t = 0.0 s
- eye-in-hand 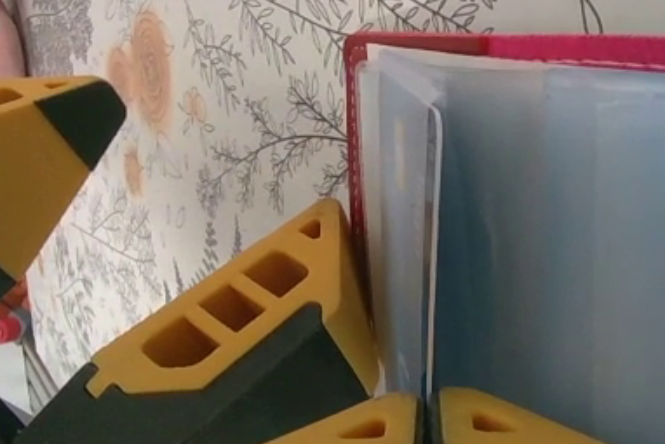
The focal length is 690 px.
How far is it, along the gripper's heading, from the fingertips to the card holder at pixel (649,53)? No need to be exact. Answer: 2 cm or so.
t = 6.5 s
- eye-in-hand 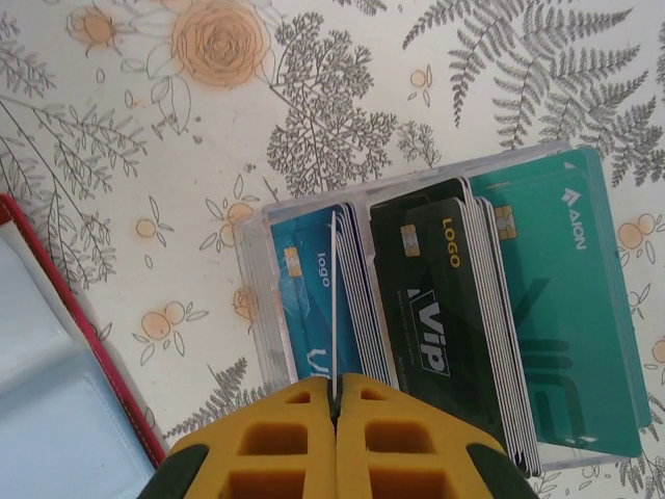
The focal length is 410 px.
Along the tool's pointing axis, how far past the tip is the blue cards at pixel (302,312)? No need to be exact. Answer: Approx. 6 cm.
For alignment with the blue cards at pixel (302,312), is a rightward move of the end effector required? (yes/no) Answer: no
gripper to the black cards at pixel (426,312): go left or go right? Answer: Confirmed: right.
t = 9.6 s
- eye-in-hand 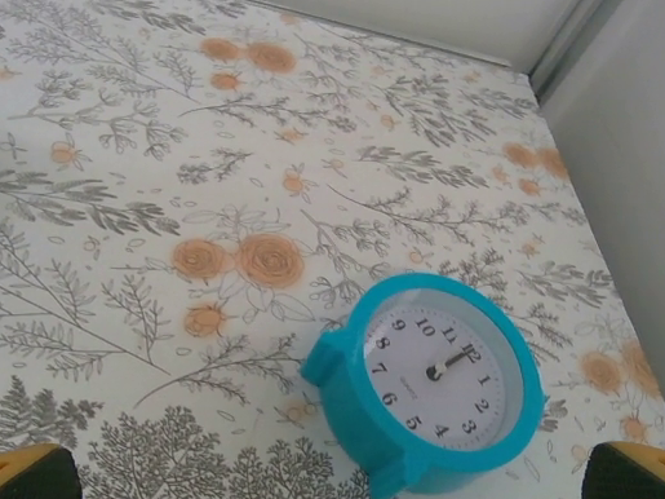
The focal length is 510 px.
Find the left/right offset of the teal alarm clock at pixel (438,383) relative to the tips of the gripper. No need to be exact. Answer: About 5 cm right.
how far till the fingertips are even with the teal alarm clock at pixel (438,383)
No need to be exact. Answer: That'd be 14 cm.
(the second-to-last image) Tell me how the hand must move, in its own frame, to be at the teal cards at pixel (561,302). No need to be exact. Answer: Estimate: 7 cm right, 0 cm up and 4 cm forward.
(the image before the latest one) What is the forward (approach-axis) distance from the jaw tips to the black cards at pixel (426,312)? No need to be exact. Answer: 5 cm or so.
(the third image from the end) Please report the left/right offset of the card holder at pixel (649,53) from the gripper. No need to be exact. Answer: Close to 3 cm right.
